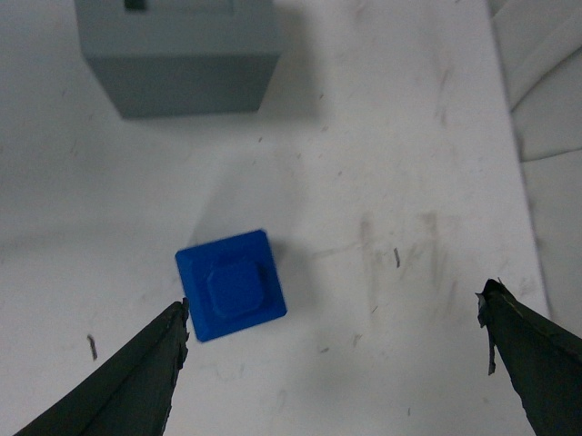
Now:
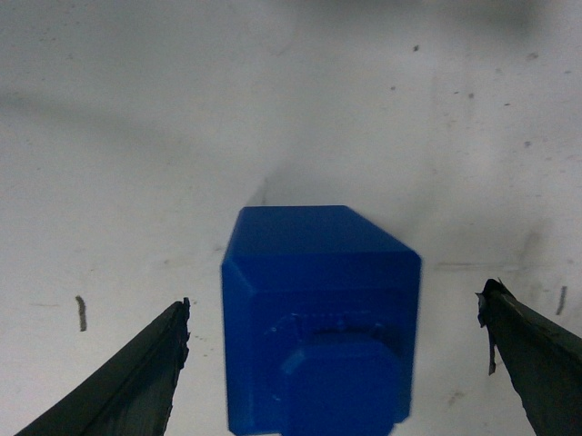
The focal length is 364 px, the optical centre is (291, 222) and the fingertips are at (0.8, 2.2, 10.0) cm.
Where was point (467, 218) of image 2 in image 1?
[321, 222]
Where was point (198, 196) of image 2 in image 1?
[155, 251]
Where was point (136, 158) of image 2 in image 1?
[110, 241]
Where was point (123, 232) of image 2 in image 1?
[111, 286]
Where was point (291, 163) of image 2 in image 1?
[205, 219]
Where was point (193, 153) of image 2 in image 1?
[146, 227]
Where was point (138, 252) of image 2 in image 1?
[124, 295]
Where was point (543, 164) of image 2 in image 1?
[353, 182]
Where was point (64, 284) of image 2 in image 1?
[77, 330]
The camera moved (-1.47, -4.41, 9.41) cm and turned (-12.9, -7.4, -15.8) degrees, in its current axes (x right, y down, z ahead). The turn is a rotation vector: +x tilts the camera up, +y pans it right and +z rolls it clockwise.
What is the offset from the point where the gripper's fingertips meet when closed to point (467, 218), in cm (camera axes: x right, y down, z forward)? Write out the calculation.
Match in image 1: (321, 222)
Lens distortion: small
With the camera's turn undone = (321, 222) rotated by (12.9, 7.4, 15.8) degrees = (380, 154)
Disparity in x = 380 − 467 = -87 px
Pixels from centre = 380 − 291 = 89 px
Depth = (focal length × move right − pixels from centre × move ahead) / disparity = (364 × (-1.47) − 89 × 9.41) / (-87) = (-535.08 − 837.49) / (-87) = -1372.57 / (-87) = 15.8 cm
Right of the camera = (x − centre x) × depth / focal length = (467 − 291) × 15.8 / 364 = 7.6 cm
Down from the camera = (y − centre y) × depth / focal length = (218 − 222) × 15.8 / 364 = -0.2 cm
Offset = (right, down, depth) − fingertips = (7.6, -0.2, 15.8) − (0.8, 2.2, 10.0) = (6.8, -2.4, 5.8) cm
Is that point where the fingertips would close? no
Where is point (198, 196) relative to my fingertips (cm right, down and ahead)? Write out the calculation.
Match in image 1: (155, 251)
Lens distortion: small
With the camera's turn undone = (155, 251) rotated by (12.9, 7.4, 15.8) degrees = (213, 139)
Disparity in y = 139 − 196 = -57 px
Pixels from centre = 139 − 222 = -83 px
Depth = (focal length × move down − pixels from centre × move ahead) / disparity = (364 × (-4.41) − (-83) × 9.41) / (-57) = (-1605.24 − (-781.03)) / (-57) = -824.21 / (-57) = 14.5 cm
Right of the camera = (x − centre x) × depth / focal length = (198 − 291) × 14.5 / 364 = -3.7 cm
Down from the camera = (y − centre y) × depth / focal length = (196 − 222) × 14.5 / 364 = -1.0 cm
Offset = (right, down, depth) − fingertips = (-3.7, -1.0, 14.5) − (0.8, 2.2, 10.0) = (-4.5, -3.2, 4.5) cm
Is that point where the fingertips would close? no
